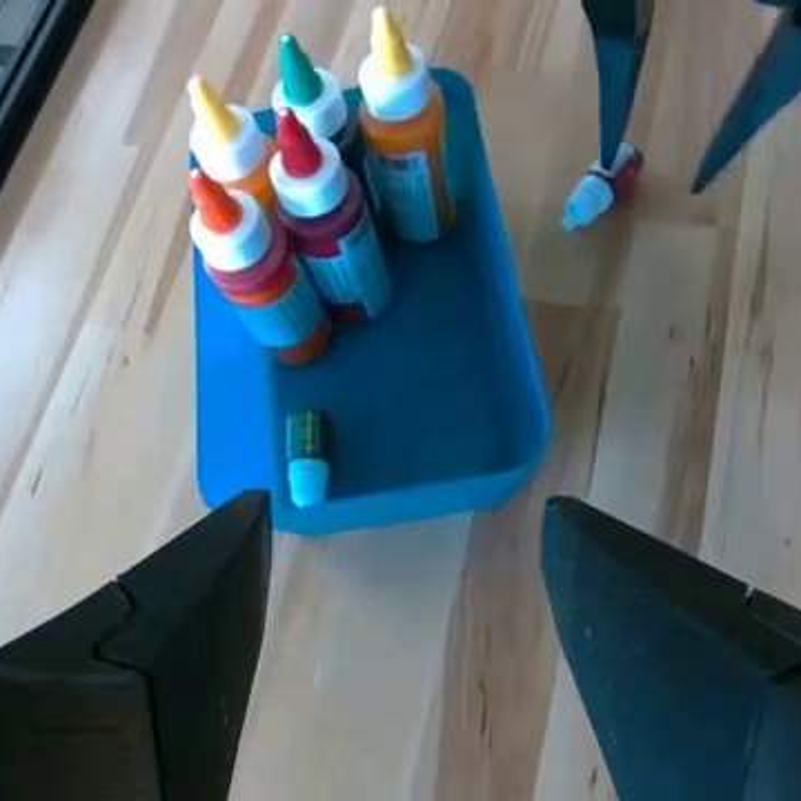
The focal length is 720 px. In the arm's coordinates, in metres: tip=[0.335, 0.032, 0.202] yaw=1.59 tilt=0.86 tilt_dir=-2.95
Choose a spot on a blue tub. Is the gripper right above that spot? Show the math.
Blue tub: at (426, 379)
Spot straight below the gripper: (486, 686)
Offset right in the picture ≈ -0.015 m
Offset up in the picture ≈ 0.129 m
Picture right, in the arm's axes = (cos(yaw), sin(yaw)) = (cos(1.59), sin(1.59)) = (-0.019, 1.000)
Picture up, in the arm's axes = (-sin(yaw), cos(yaw)) = (-1.000, -0.019)
Move = offset right · picture right + offset up · picture up = -0.015 · (-0.019, 1.000) + 0.129 · (-1.000, -0.019) = (-0.129, -0.017) m
New position = tip + move = (0.335, 0.032) + (-0.129, -0.017) = (0.206, 0.015) m
Distance to move = √((-0.129)² + (-0.017)²) = 0.130 m
Lined up (within 0.02 m)? 0.130 ≥ 0.02, so no
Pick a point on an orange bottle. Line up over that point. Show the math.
Orange bottle: at (401, 112)
Spot straight below the gripper: (486, 686)
Offset right in the picture ≈ -0.008 m
Offset up in the picture ≈ 0.194 m
Picture right, in the arm's axes = (cos(yaw), sin(yaw)) = (cos(1.59), sin(1.59)) = (-0.019, 1.000)
Picture up, in the arm's axes = (-sin(yaw), cos(yaw)) = (-1.000, -0.019)
Move = offset right · picture right + offset up · picture up = -0.008 · (-0.019, 1.000) + 0.194 · (-1.000, -0.019) = (-0.194, -0.012) m
New position = tip + move = (0.335, 0.032) + (-0.194, -0.012) = (0.141, 0.020) m
Distance to move = √((-0.194)² + (-0.012)²) = 0.194 m
Lined up to begin with (within 0.02 m)? 0.194 ≥ 0.02, so no
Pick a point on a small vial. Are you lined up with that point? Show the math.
Small vial: at (604, 188)
Spot straight below the gripper: (486, 686)
Offset right in the picture ≈ 0.074 m
Offset up in the picture ≈ 0.205 m
Picture right, in the arm's axes = (cos(yaw), sin(yaw)) = (cos(1.59), sin(1.59)) = (-0.019, 1.000)
Picture up, in the arm's axes = (-sin(yaw), cos(yaw)) = (-1.000, -0.019)
Move = offset right · picture right + offset up · picture up = 0.074 · (-0.019, 1.000) + 0.205 · (-1.000, -0.019) = (-0.206, 0.070) m
New position = tip + move = (0.335, 0.032) + (-0.206, 0.070) = (0.129, 0.102) m
Distance to move = √((-0.206)² + 0.070²) = 0.218 m
Lined up (within 0.02 m)? 0.218 ≥ 0.02, so no
